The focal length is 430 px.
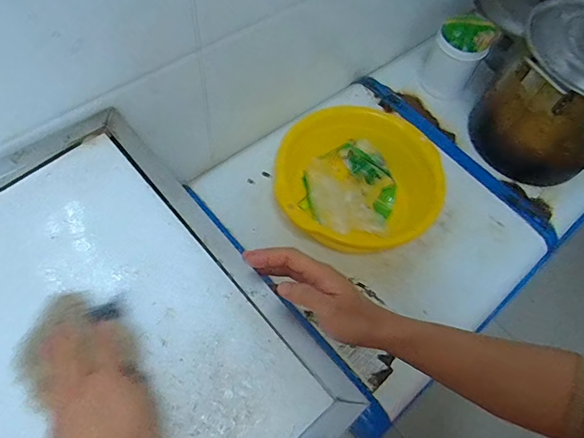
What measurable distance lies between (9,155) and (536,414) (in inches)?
26.03

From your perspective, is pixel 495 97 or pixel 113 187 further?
pixel 495 97

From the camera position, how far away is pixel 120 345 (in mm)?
434

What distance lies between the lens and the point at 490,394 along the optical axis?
17.56 inches

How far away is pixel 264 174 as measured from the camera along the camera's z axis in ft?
2.738

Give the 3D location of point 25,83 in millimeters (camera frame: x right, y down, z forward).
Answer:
(-300, -153, 482)

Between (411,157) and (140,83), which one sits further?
(411,157)

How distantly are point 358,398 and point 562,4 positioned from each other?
0.799 metres

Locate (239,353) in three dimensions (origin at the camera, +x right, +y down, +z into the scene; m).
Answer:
(-0.055, 0.141, 0.448)

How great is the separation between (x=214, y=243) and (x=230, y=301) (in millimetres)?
72

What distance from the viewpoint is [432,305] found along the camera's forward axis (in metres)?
0.754

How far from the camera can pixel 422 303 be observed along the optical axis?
75.4 centimetres

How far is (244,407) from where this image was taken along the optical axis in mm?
423

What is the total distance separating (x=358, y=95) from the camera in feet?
3.219

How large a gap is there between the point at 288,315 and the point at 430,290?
39.4cm

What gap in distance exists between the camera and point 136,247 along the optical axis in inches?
19.54

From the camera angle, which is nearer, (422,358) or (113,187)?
(422,358)

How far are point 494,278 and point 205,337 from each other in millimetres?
580

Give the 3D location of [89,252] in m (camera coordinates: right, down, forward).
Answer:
(-0.232, 0.039, 0.491)

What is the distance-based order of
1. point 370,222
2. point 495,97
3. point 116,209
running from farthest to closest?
point 495,97 > point 370,222 > point 116,209

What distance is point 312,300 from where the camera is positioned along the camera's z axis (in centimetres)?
42.4

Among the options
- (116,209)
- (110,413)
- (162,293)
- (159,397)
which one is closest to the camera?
(110,413)

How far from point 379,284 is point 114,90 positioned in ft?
1.698
